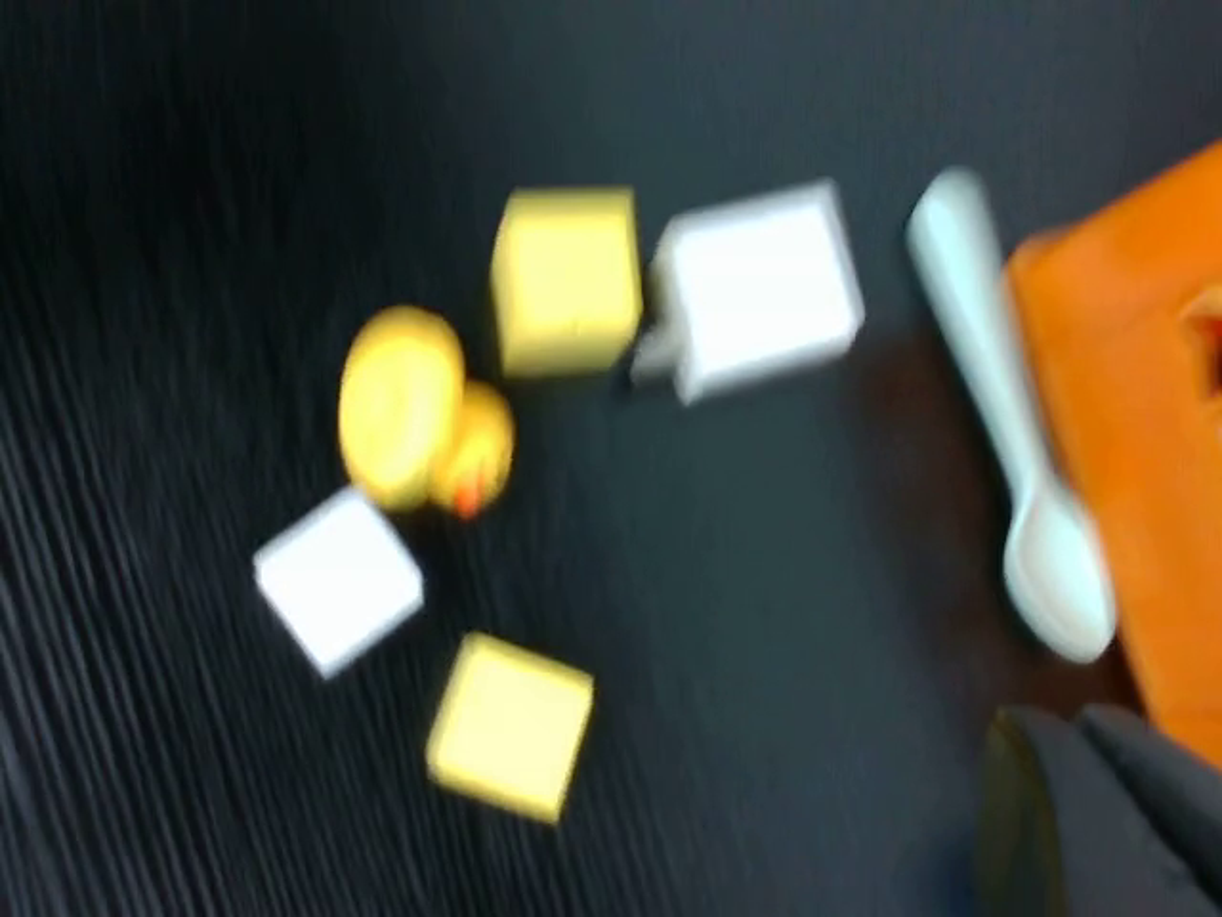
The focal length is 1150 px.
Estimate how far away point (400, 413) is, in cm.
33.2
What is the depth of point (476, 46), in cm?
38.2
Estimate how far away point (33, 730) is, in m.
0.328
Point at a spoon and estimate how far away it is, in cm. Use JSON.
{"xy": [1009, 461], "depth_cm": 41.1}
